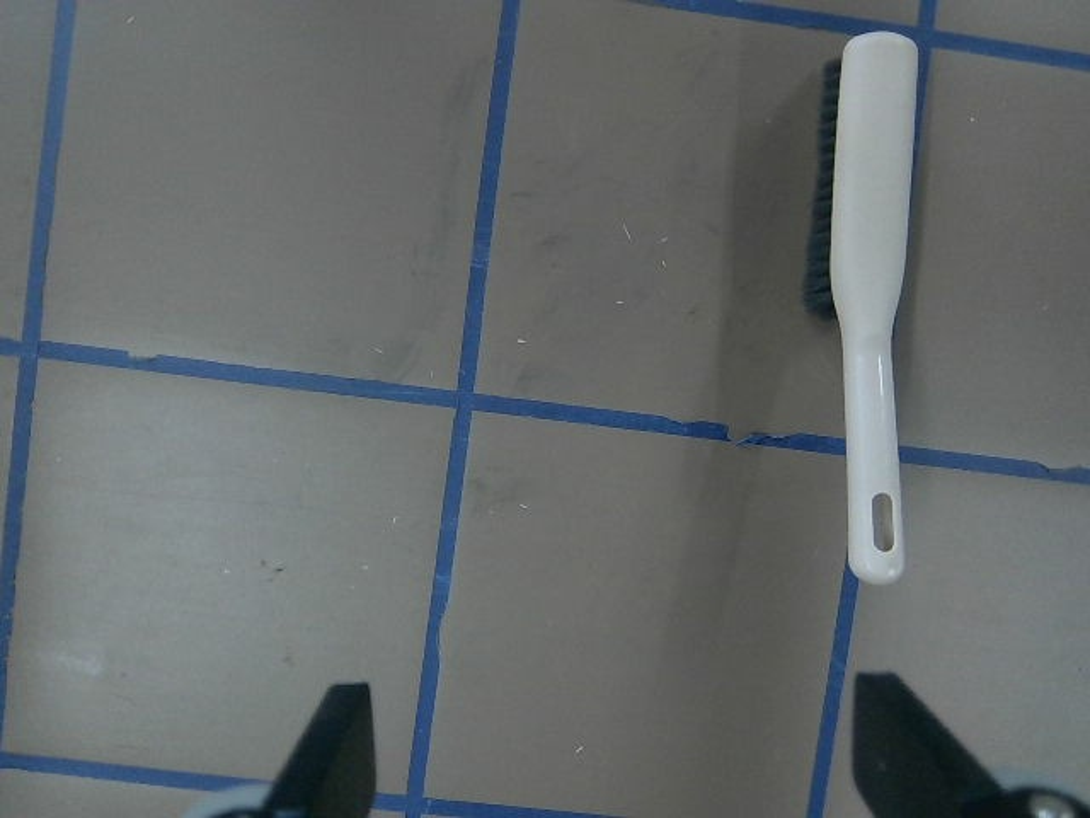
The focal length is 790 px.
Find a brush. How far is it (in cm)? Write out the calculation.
Position in the image: (869, 103)
Edges: (850, 566), (864, 34)
Size in pixels = sqrt((864 - 850)^2 + (566 - 34)^2) = 532 px
Real size: about 26.7 cm
Distance = focal length * real size / size in pixels = 790 * 26.7 / 532 = 39.6 cm
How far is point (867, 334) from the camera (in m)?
0.402
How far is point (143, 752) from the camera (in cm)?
45.8
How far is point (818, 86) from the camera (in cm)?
44.8
